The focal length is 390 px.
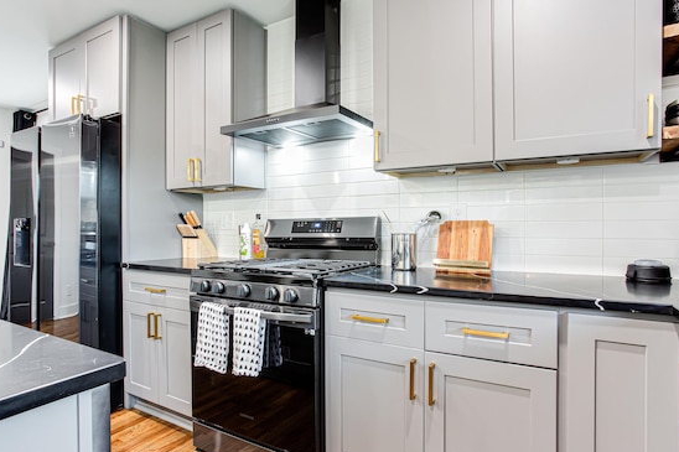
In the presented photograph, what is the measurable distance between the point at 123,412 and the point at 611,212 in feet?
9.99

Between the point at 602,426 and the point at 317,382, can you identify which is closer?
the point at 602,426

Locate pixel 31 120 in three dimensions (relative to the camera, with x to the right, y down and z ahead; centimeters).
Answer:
(-358, -122, 458)

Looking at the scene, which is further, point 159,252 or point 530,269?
point 159,252

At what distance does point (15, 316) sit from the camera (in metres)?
2.80

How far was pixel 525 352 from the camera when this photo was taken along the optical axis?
51.8 inches

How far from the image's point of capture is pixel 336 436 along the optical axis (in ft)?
5.58

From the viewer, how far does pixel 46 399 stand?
60cm

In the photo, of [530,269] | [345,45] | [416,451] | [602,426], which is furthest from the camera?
[345,45]

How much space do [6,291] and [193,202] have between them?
90.9 inches

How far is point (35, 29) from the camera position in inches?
113

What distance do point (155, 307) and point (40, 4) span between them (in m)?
2.09

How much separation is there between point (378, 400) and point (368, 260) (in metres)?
0.84

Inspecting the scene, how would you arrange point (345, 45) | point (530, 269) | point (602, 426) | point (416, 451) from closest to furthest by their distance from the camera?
1. point (602, 426)
2. point (416, 451)
3. point (530, 269)
4. point (345, 45)

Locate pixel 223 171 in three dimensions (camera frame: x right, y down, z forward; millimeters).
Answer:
(-768, -360, 2597)

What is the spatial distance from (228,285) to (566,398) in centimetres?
149

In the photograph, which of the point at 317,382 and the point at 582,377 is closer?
the point at 582,377

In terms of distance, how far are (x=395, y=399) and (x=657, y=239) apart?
51.0 inches

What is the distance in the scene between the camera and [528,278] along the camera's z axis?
170cm

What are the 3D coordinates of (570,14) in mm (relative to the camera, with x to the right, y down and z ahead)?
(916, -839, 1562)

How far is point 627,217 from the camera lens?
5.58 ft

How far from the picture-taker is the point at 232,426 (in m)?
1.94

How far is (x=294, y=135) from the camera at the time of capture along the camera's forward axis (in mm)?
2423
